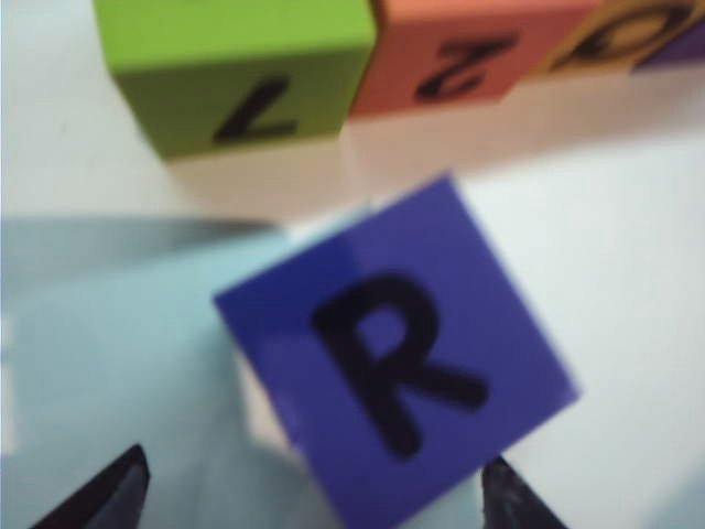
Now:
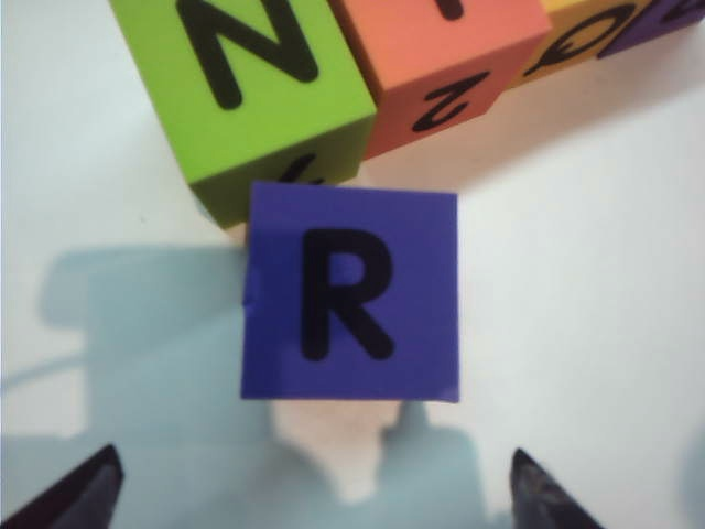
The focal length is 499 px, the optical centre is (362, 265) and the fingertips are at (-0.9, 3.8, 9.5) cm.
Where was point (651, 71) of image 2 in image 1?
[684, 101]
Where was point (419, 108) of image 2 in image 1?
[428, 63]
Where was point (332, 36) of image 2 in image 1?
out of view
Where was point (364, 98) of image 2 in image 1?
[362, 16]
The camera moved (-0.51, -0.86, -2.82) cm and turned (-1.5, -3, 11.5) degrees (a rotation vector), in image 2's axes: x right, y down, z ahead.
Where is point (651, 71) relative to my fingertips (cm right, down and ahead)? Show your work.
Match in image 1: (684, 101)
Lens distortion: small
With the camera's turn undone = (684, 101) rotated by (1.5, 3, -11.5) degrees = (683, 14)
Disparity in y = 14 - 71 = -57 px
Pixels from centre = 14 - 265 = -251 px
Depth = (focal length * move down - pixels from centre * move ahead) / disparity = (499 * (-0.86) - (-251) * (-2.82)) / (-57) = (-429.14 - 707.82) / (-57) = -1136.96 / (-57) = 19.9 cm
Right of the camera = (x - centre x) * depth / focal length = (651 - 362) * 19.9 / 499 = 11.5 cm
Down from the camera = (y - centre y) * depth / focal length = (71 - 265) * 19.9 / 499 = -7.7 cm
Offset = (right, down, depth) - fingertips = (11.5, -7.7, 19.9) - (-0.9, 3.8, 9.5) = (12.4, -11.5, 10.4) cm
Between the fingers? no
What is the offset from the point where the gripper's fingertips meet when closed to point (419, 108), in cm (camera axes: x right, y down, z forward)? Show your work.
Match in image 1: (428, 63)
Lens distortion: small
With the camera's turn undone = (428, 63) rotated by (1.5, 3, -11.5) degrees = (412, 34)
Disparity in y = 34 - 108 = -74 px
Pixels from centre = 34 - 265 = -231 px
Depth = (focal length * move down - pixels from centre * move ahead) / disparity = (499 * (-0.86) - (-231) * (-2.82)) / (-74) = (-429.14 - 651.42) / (-74) = -1080.56 / (-74) = 14.6 cm
Right of the camera = (x - centre x) * depth / focal length = (419 - 362) * 14.6 / 499 = 1.7 cm
Down from the camera = (y - centre y) * depth / focal length = (108 - 265) * 14.6 / 499 = -4.6 cm
Offset = (right, down, depth) - fingertips = (1.7, -4.6, 14.6) - (-0.9, 3.8, 9.5) = (2.6, -8.4, 5.1) cm
Between the fingers? no
